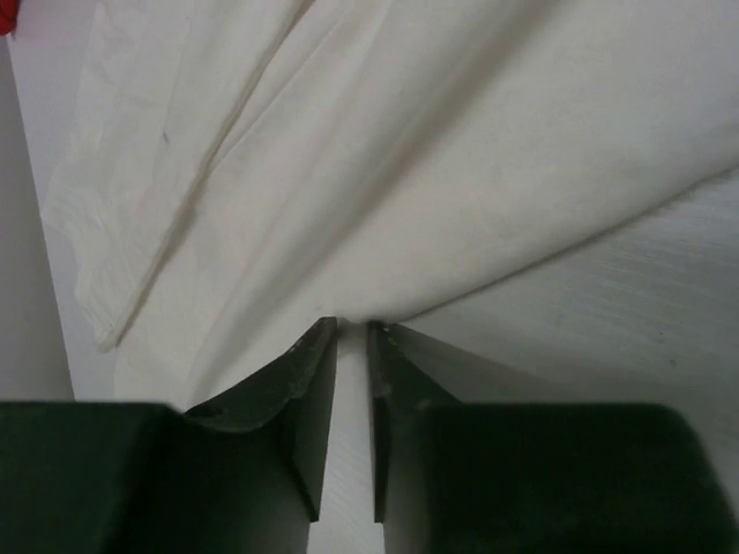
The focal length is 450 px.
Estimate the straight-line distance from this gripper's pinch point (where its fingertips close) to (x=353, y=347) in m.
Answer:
0.01

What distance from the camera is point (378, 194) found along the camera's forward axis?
0.14 metres

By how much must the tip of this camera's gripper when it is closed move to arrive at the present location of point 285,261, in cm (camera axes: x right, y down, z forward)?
(-2.6, -2.5, 2.3)

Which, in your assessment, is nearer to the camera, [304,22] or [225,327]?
[304,22]

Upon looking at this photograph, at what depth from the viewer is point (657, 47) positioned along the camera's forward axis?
8.5 cm

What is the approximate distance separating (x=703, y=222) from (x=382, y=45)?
0.09 metres

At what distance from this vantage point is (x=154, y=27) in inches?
8.49

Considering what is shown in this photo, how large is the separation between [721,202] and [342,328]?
116 mm

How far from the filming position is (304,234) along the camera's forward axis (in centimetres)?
16.3

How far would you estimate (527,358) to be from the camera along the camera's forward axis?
0.12 m

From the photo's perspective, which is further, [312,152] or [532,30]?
[312,152]

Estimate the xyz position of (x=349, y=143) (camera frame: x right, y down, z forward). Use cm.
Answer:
(-0.6, -4.3, 13.9)

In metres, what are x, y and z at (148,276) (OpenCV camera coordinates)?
(-0.135, -0.005, 0.273)

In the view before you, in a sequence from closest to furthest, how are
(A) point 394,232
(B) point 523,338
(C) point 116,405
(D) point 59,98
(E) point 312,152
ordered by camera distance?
(C) point 116,405, (B) point 523,338, (A) point 394,232, (E) point 312,152, (D) point 59,98

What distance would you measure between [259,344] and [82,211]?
196mm

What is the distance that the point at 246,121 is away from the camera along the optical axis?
0.18 metres

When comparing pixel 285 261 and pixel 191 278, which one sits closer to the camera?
pixel 285 261

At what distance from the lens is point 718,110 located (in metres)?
0.08

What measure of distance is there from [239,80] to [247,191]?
44mm

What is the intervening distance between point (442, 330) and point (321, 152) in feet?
0.24

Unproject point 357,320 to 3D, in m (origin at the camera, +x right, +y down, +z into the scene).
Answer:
(-0.004, 0.013, 0.156)

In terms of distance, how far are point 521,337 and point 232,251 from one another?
0.475 ft

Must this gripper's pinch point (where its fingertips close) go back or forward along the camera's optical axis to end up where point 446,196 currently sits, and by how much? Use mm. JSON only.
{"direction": "back", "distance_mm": 26}

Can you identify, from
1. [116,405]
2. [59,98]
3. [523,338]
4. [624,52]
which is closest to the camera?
[116,405]

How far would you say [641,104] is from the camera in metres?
0.09

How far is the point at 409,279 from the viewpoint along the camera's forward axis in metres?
0.13

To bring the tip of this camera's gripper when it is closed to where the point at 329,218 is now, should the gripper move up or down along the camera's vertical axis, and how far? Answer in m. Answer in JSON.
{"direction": "up", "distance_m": 0.039}
